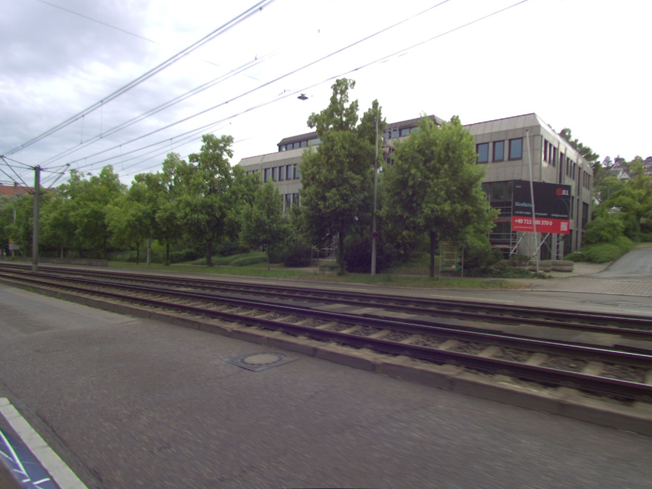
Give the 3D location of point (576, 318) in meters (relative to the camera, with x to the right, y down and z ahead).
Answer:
(5.31, 1.51, 8.55)

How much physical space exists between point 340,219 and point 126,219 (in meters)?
31.1

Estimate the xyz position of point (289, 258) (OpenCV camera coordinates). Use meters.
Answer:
(-3.29, 1.26, 36.39)

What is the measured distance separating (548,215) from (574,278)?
200 inches

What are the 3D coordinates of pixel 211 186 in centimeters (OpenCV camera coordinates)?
(-1041, -508, 3698)

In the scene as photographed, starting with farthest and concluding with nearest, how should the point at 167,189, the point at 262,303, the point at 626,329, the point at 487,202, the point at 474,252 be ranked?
the point at 167,189, the point at 474,252, the point at 487,202, the point at 262,303, the point at 626,329

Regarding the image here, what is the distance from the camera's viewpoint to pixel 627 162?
4699cm

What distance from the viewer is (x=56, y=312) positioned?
10394 mm

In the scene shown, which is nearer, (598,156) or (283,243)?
(283,243)

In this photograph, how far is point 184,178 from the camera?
36.1 meters

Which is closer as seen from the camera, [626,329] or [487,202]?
[626,329]

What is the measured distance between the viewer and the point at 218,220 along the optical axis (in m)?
35.4

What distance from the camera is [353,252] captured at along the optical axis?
30.4 m

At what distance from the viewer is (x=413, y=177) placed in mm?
20111

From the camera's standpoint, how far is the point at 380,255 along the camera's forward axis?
2939 centimetres

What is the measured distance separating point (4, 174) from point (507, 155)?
1443 inches

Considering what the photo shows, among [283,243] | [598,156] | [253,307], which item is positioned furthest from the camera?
[598,156]

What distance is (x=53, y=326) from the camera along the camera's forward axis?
328 inches

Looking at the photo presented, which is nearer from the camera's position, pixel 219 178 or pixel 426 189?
pixel 426 189

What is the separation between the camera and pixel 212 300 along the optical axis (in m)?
11.6

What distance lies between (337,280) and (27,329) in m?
17.6

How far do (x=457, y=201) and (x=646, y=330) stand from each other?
1315cm

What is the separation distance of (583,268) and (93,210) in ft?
170
